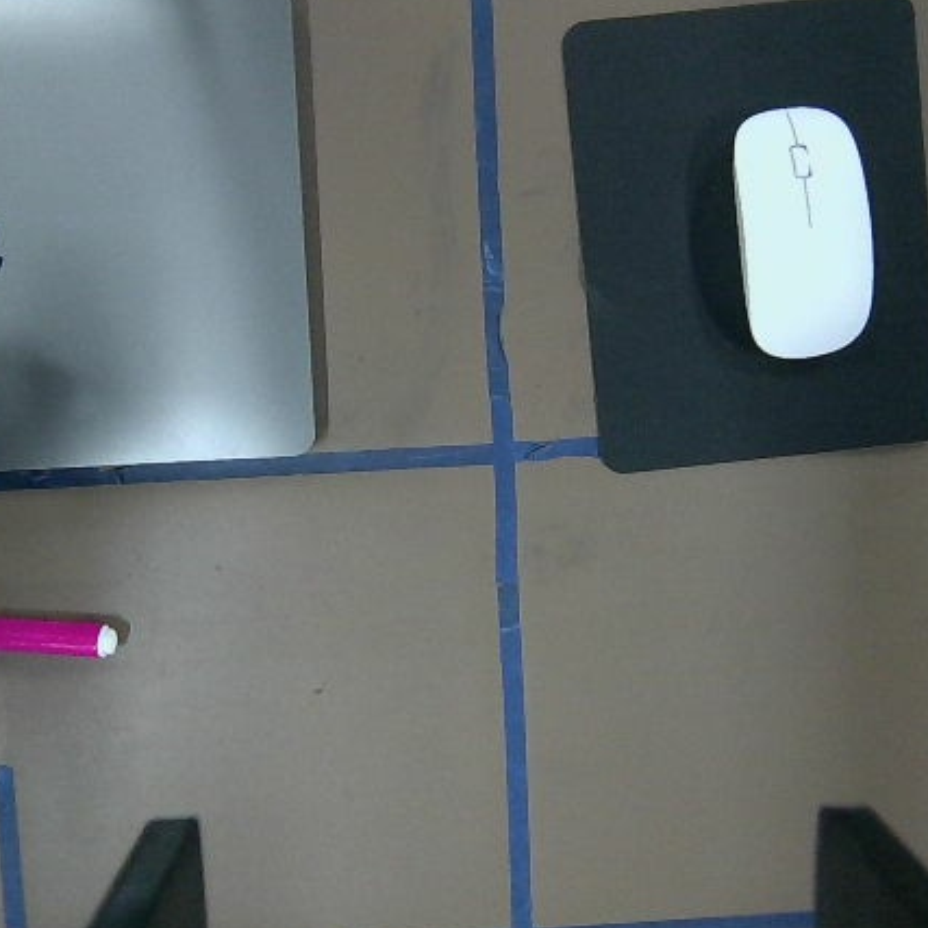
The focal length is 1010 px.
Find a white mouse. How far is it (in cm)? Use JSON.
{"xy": [798, 168], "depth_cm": 43.9}
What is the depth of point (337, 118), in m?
0.453
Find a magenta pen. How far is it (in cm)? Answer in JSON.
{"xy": [92, 640], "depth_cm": 46.2}
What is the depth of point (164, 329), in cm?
45.5
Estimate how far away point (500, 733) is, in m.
0.482
